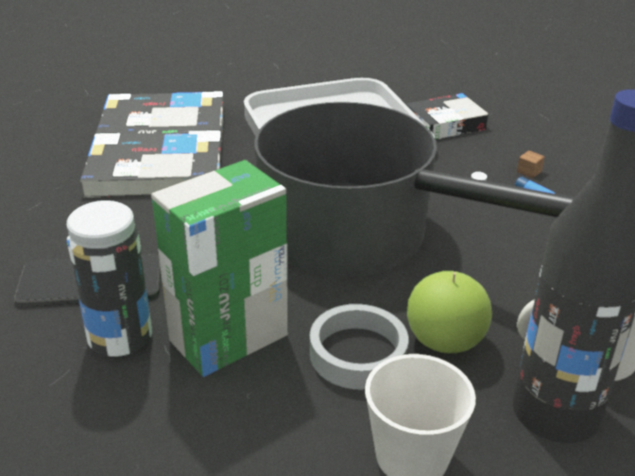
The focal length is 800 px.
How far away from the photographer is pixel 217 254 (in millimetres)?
683

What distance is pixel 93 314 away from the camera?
732 millimetres

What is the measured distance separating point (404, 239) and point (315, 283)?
0.358 feet

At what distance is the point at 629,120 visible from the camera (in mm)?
544

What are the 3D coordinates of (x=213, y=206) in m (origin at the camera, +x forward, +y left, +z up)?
(0.672, 0.088, 0.027)

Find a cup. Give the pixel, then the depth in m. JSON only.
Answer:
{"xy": [418, 407], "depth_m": 0.685}

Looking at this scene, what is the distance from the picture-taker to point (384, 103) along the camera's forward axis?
1223mm

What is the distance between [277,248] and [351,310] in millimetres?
114

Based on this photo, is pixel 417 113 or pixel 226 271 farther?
pixel 417 113

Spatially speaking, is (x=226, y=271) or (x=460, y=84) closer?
(x=226, y=271)

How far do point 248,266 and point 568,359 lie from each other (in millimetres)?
278

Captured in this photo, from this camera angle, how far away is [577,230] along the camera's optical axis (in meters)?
0.592

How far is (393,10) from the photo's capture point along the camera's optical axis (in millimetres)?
1568

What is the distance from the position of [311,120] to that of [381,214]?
196 mm

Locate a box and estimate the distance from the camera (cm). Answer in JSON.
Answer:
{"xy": [223, 263], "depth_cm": 69.3}

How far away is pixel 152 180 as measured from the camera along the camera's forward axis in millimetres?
996

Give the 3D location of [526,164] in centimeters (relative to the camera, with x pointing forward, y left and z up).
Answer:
(104.7, -27.0, 9.5)

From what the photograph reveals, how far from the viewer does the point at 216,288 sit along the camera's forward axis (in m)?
0.702

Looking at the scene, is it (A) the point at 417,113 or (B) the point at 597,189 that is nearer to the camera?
(B) the point at 597,189

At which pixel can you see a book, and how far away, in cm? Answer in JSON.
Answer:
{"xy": [153, 143], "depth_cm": 106.9}
